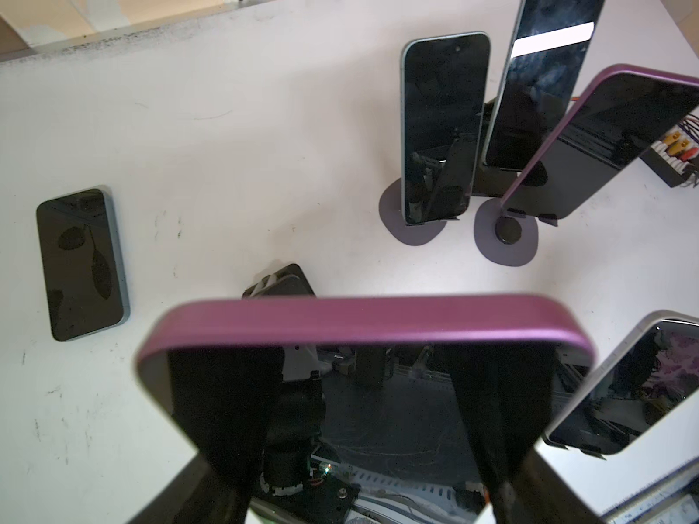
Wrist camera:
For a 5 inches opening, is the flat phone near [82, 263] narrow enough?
Yes.

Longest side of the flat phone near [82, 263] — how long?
5.9 inches.

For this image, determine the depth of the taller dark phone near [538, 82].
10.9 inches.

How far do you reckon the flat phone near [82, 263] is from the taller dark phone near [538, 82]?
19.6 inches.

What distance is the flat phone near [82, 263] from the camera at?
12.3 inches.

